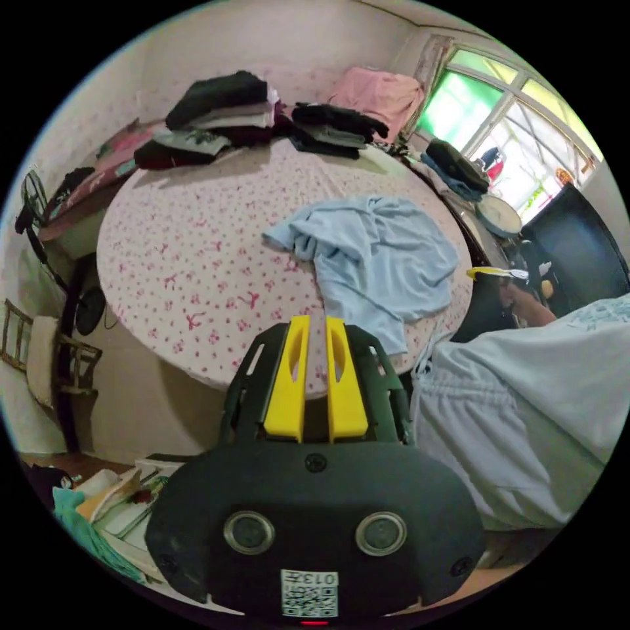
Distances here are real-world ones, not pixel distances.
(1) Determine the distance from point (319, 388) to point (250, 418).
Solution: Approximately 205 millimetres
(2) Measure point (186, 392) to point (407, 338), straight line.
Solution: Approximately 1091 millimetres
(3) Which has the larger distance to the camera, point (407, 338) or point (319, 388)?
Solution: Point (407, 338)
